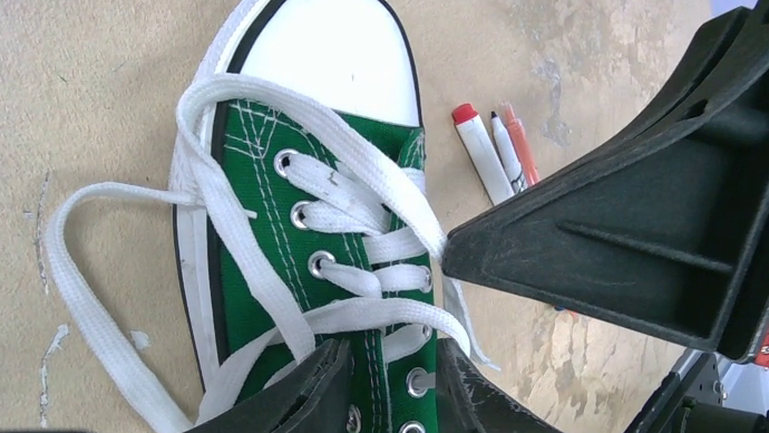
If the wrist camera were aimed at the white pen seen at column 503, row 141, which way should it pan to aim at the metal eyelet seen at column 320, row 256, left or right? Left.
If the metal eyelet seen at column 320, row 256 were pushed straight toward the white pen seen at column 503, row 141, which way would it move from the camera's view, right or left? Right.
